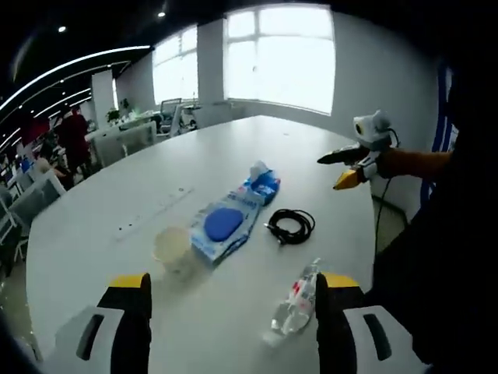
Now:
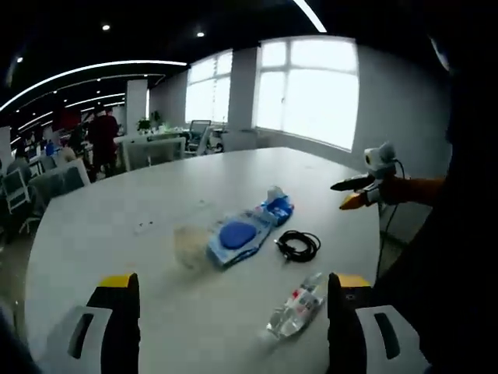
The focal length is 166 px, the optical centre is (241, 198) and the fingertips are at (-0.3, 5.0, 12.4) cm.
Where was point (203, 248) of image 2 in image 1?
[188, 246]
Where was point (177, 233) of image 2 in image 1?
[158, 233]
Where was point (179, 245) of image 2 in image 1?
[162, 246]
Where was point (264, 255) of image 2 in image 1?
[255, 243]
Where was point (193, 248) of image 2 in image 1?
[177, 249]
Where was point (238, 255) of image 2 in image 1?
[227, 247]
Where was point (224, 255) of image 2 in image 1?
[212, 250]
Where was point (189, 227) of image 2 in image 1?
[171, 224]
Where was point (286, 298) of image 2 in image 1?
[288, 293]
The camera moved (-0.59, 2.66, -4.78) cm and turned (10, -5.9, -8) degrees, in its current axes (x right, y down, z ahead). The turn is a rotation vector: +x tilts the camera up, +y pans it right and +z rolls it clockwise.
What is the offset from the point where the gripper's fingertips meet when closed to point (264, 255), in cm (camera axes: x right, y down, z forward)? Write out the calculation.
Match in image 1: (255, 243)
Lens distortion: too large to triangulate
Estimated depth ≈ 37.1 cm
Right of the camera ≈ 5.4 cm
Down from the camera ≈ 13.6 cm
From the fingertips = (right, down, depth) - fingertips = (5.4, 13.6, 37.1) - (-0.3, 5.0, 12.4) = (5.7, 8.6, 24.7) cm
Is that point where the fingertips would close? no
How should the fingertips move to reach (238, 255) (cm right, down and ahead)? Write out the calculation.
Match in image 1: (227, 247)
Lens distortion: small
Corrected for the turn = (227, 247) rotated by (-10, 5.9, 8) degrees = (235, 279)
Disparity in y = 279 - 255 = 24 px
Pixels from centre = 279 - 198 = 81 px
Depth = (focal length * move down - pixels from centre * move ahead) / disparity = (166 * 2.66 - 81 * (-4.78)) / 24 = (441.56 - (-387.18)) / 24 = 828.74 / 24 = 34.5 cm
Right of the camera ≈ -0.6 cm
Down from the camera ≈ 12.4 cm
From the fingertips = (right, down, depth) - fingertips = (-0.6, 12.4, 34.5) - (-0.3, 5.0, 12.4) = (-0.3, 7.4, 22.1) cm
Is that point where the fingertips would close? no
